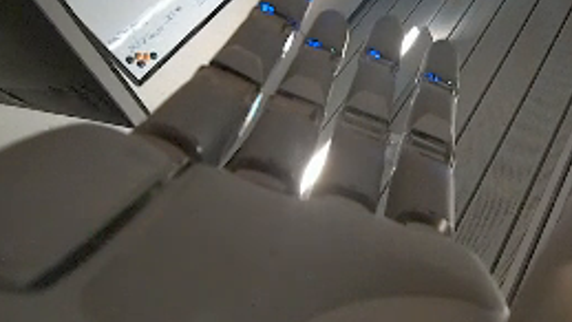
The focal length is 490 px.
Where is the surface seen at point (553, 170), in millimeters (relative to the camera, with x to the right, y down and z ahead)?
(886, 47, 1500)

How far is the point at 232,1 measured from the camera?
7.902 ft

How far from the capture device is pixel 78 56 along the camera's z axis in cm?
69.2

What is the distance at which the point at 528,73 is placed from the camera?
1.81 m

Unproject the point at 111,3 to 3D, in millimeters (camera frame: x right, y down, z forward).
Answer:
(-636, -576, 2106)

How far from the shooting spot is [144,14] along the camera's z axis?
219.0 cm

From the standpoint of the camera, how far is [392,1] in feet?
9.08

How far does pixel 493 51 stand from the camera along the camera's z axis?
2011mm

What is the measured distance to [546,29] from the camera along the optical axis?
187.8 cm

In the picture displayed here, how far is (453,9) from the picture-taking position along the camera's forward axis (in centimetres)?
236.5

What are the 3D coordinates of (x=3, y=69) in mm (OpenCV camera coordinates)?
(-380, -131, 838)

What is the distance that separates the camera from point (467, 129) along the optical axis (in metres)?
1.88
